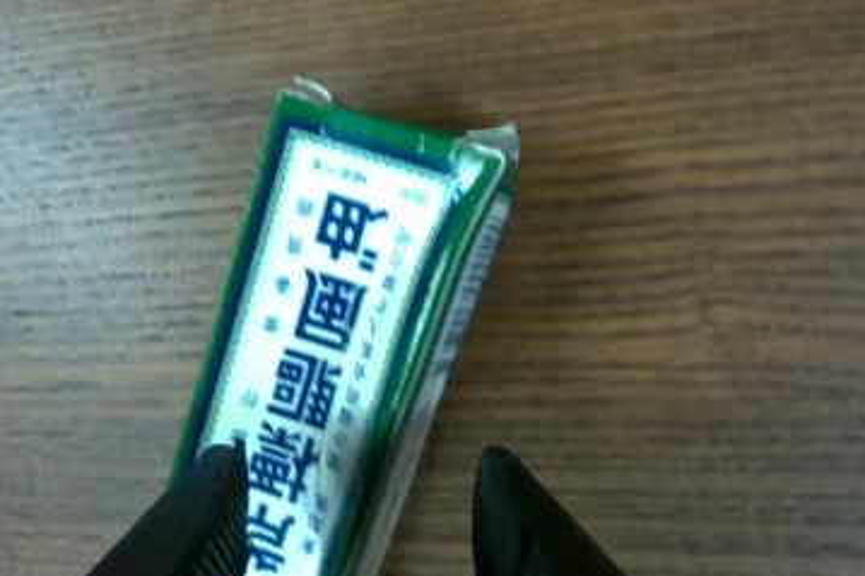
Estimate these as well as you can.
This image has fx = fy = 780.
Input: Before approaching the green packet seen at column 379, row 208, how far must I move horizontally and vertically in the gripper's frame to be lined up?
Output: It's 3 mm right and 29 mm up in the gripper's frame.
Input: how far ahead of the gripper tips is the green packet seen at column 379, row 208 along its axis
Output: That'd be 17 mm.
